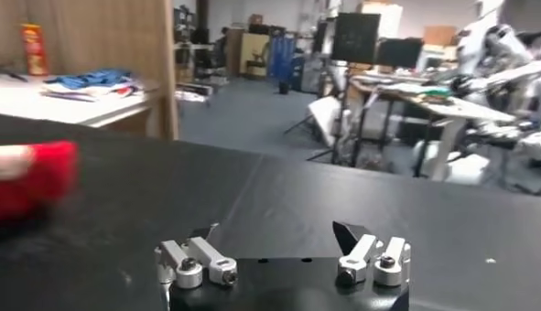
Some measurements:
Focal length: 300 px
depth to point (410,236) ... 17.5 in
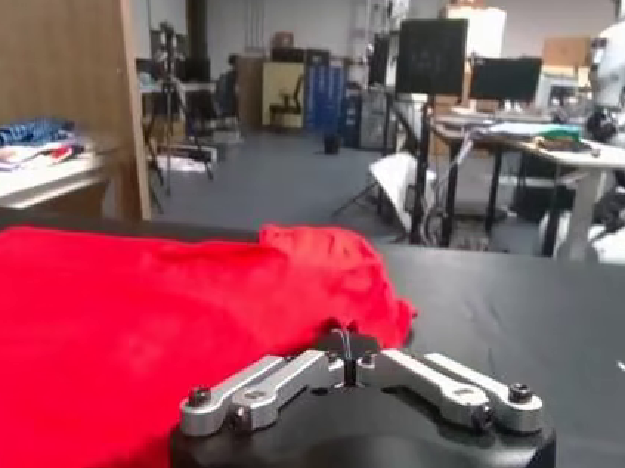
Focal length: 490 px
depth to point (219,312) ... 17.3 in
